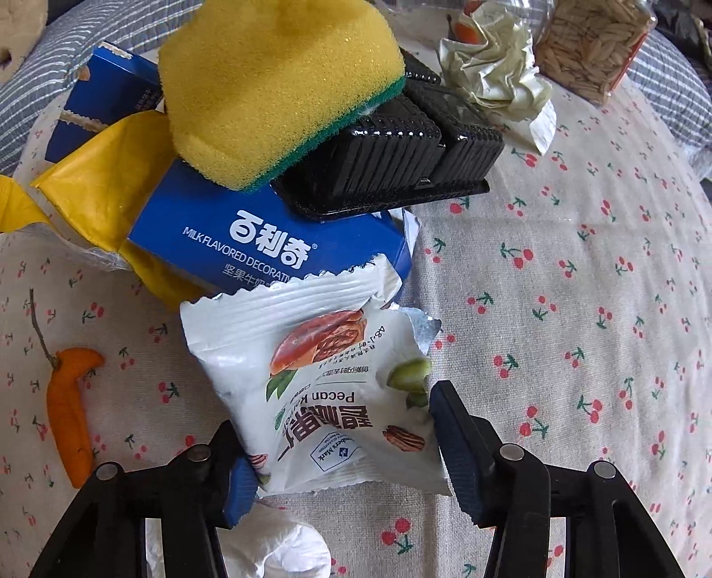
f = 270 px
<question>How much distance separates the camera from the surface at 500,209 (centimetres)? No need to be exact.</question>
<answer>16 centimetres from the camera.</answer>
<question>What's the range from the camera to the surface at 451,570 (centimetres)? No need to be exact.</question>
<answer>Looks like 10 centimetres.</answer>
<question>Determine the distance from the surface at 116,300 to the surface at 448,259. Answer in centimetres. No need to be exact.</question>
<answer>My estimate is 18 centimetres.</answer>
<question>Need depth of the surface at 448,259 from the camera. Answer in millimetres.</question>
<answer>149 millimetres.</answer>
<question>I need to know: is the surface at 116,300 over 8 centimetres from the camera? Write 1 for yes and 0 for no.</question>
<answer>1</answer>
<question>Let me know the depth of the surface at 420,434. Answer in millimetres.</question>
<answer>It's about 97 millimetres away.</answer>
